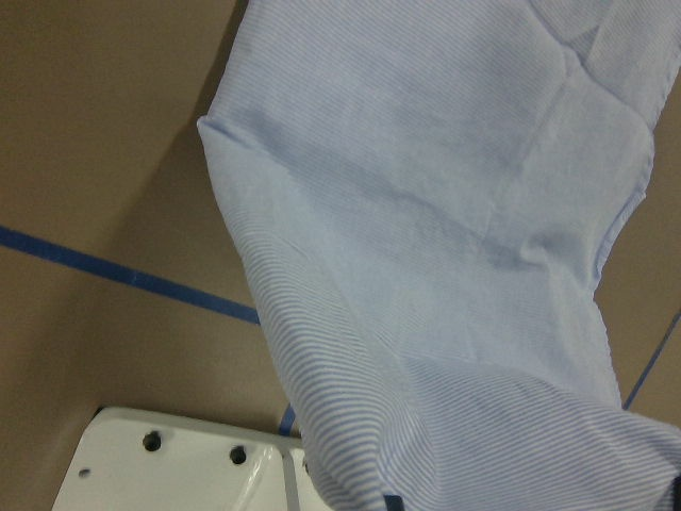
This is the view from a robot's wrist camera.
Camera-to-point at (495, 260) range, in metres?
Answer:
It's about 0.378 metres away.
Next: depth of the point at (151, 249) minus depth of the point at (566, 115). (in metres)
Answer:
My estimate is -0.075 metres.
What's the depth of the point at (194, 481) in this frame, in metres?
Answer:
0.327 metres or so.
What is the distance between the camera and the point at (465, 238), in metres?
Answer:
Approximately 0.361 metres.
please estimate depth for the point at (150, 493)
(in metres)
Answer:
Looks like 0.317 metres.
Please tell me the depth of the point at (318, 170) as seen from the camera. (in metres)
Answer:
0.295 metres.
